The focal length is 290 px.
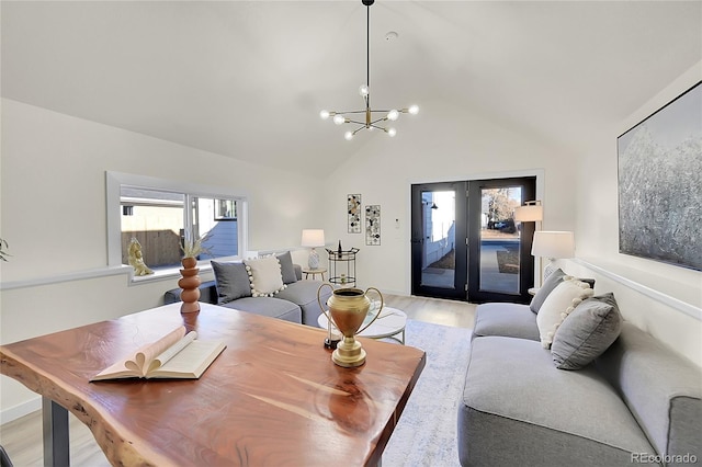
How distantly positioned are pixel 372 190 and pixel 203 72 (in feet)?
10.9

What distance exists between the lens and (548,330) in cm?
188

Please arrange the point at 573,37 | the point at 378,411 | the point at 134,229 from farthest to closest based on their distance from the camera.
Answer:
the point at 134,229 → the point at 573,37 → the point at 378,411

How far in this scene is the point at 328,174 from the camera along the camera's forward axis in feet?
18.8

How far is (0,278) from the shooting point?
2.04 metres

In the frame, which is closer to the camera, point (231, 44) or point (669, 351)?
point (669, 351)

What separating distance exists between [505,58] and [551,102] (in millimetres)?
722

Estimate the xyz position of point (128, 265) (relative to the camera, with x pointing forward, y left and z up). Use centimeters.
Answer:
(281, 213, -31)

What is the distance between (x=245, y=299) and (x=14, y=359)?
203 cm

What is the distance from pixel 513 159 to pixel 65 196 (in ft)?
16.8

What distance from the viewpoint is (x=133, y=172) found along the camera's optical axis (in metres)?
2.82

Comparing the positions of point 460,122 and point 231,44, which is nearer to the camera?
point 231,44

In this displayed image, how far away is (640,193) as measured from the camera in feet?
6.45

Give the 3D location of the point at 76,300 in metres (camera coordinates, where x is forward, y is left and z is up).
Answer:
(2.39, 2.24, -0.55)

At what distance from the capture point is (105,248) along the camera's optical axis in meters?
2.62

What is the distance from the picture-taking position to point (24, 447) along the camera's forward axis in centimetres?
177

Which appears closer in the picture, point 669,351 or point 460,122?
point 669,351

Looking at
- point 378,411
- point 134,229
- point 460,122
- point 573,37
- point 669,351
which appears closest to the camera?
point 378,411

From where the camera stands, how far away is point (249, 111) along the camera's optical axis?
3293mm

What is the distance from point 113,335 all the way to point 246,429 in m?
0.99

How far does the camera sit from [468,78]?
3.34 meters

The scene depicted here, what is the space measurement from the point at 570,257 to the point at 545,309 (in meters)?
1.26

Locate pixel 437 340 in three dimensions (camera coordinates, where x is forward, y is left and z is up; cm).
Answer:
(321, -94, -117)
